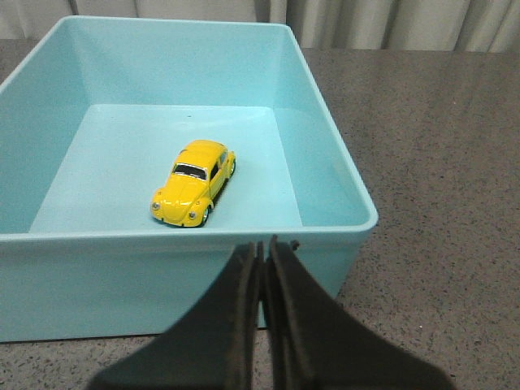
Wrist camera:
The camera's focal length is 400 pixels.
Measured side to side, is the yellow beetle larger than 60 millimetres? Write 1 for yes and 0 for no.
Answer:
0
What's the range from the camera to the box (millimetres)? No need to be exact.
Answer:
Around 472 millimetres
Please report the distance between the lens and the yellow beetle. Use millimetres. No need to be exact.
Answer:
Around 336 millimetres
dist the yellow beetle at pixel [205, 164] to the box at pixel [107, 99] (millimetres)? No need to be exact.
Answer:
Around 207 millimetres
